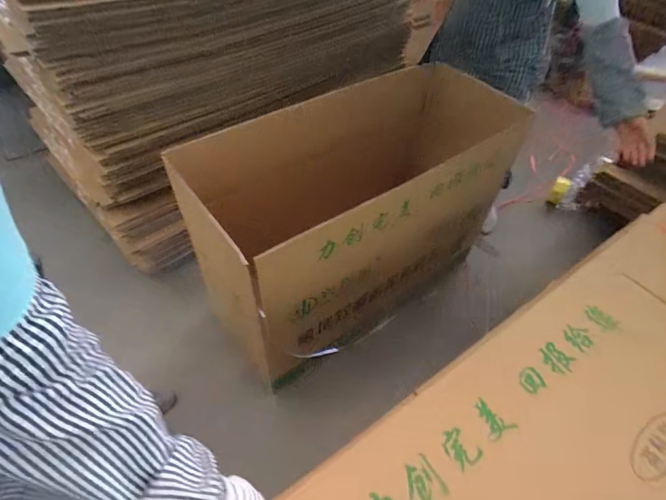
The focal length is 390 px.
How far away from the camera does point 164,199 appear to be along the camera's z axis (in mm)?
1323

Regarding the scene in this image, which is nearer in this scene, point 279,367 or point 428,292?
point 279,367

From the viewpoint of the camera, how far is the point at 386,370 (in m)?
1.366

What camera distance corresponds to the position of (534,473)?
63.4 cm

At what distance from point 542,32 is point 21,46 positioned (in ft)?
5.353

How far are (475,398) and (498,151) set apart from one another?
78.4cm

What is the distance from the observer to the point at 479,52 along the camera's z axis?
1.472m

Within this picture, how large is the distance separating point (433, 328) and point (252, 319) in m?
0.673

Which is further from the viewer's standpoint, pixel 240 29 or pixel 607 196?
pixel 607 196

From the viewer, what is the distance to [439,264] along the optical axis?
55.56 inches

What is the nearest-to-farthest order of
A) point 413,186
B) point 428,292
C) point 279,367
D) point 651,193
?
point 413,186, point 279,367, point 428,292, point 651,193

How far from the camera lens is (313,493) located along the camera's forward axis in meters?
0.555

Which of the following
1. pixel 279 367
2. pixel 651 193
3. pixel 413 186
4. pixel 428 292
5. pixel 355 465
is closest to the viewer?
pixel 355 465

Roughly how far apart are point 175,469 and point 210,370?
99.4cm

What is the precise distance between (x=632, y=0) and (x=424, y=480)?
205.5cm

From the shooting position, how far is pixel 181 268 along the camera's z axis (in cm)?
144.0

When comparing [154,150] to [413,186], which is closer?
[413,186]

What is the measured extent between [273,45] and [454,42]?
67.3cm

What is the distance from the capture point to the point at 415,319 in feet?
4.830

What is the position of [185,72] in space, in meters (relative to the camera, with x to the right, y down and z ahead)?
(-0.462, -0.554, 1.229)

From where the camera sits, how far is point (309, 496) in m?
0.552

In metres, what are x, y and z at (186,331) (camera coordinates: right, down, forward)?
(-0.497, 0.276, 1.330)

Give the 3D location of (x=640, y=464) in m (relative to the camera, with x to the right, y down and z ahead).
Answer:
(0.512, 0.358, 0.654)
